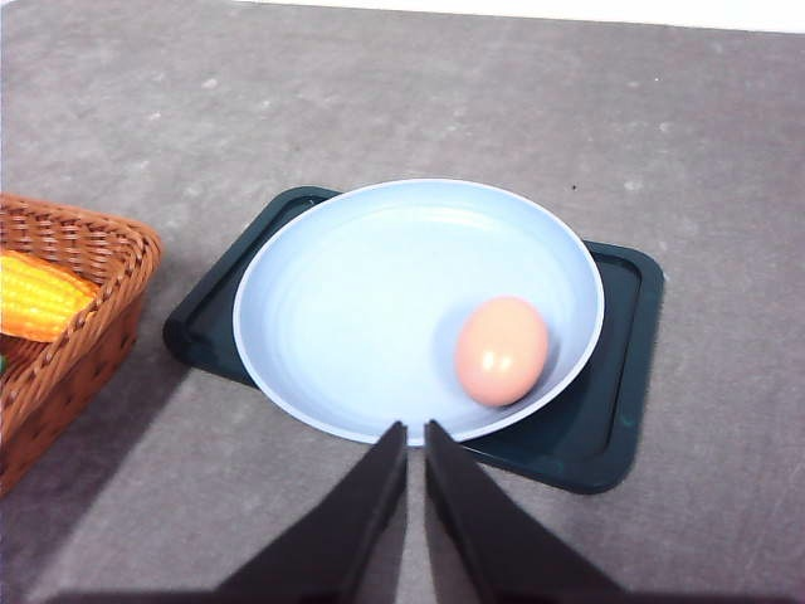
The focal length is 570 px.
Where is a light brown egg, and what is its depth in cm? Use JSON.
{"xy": [501, 351], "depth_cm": 26.4}
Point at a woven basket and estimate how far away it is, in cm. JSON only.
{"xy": [76, 247], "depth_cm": 33.2}
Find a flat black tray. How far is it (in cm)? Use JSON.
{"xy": [616, 415], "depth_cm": 27.5}
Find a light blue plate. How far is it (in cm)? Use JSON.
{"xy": [365, 290], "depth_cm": 34.4}
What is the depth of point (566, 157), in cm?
43.6
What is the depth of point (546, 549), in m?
0.074
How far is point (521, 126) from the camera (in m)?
0.472
